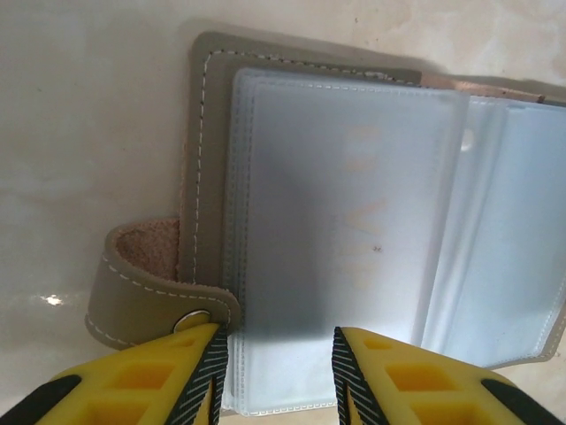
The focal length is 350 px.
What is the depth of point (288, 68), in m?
0.08
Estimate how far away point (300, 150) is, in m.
0.09
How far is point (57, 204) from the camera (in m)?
0.07
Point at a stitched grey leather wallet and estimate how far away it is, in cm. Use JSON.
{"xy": [372, 199], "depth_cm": 9.7}
